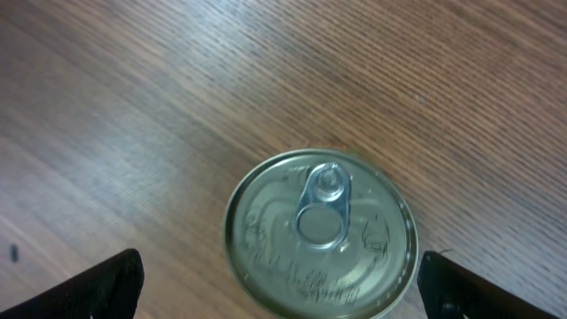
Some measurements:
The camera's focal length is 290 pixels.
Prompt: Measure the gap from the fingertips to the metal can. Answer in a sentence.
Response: The straight-line distance between the gripper tips and the metal can is 3.7 cm.

